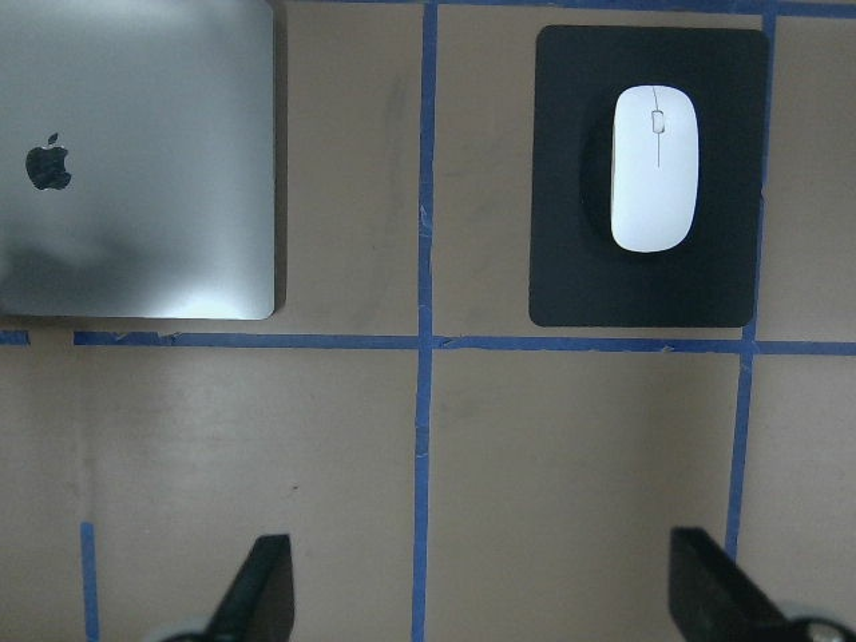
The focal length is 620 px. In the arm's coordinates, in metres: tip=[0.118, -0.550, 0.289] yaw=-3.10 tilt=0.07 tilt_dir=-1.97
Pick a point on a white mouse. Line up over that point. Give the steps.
White mouse: at (656, 127)
Going straight down, the gripper lands at: (436, 381)
Offset right in the picture ≈ 0.147 m
Offset up in the picture ≈ 0.171 m
Picture right, in the arm's axes = (cos(yaw), sin(yaw)) = (cos(-3.10), sin(-3.10)) = (-0.999, -0.042)
Picture up, in the arm's axes = (-sin(yaw), cos(yaw)) = (0.042, -0.999)
Move = offset right * picture right + offset up * picture up = 0.147 * (-0.999, -0.042) + 0.171 * (0.042, -0.999) = (-0.140, -0.177) m
Target = tip + move = (0.118, -0.550) + (-0.140, -0.177) = (-0.022, -0.727) m
Length of the move = sqrt((-0.140)^2 + (-0.177)^2) = 0.226 m
Lined up already (within 0.02 m)? 0.226 >= 0.02, so no
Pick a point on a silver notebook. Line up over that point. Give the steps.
Silver notebook: at (138, 100)
Going straight down, the gripper lands at: (436, 381)
Offset right in the picture ≈ -0.197 m
Offset up in the picture ≈ 0.197 m
Picture right, in the arm's axes = (cos(yaw), sin(yaw)) = (cos(-3.10), sin(-3.10)) = (-0.999, -0.042)
Picture up, in the arm's axes = (-sin(yaw), cos(yaw)) = (0.042, -0.999)
Move = offset right * picture right + offset up * picture up = -0.197 * (-0.999, -0.042) + 0.197 * (0.042, -0.999) = (0.205, -0.189) m
Target = tip + move = (0.118, -0.550) + (0.205, -0.189) = (0.323, -0.739) m
Length of the move = sqrt(0.205^2 + (-0.189)^2) = 0.279 m
Lined up already (within 0.02 m)? 0.279 >= 0.02, so no
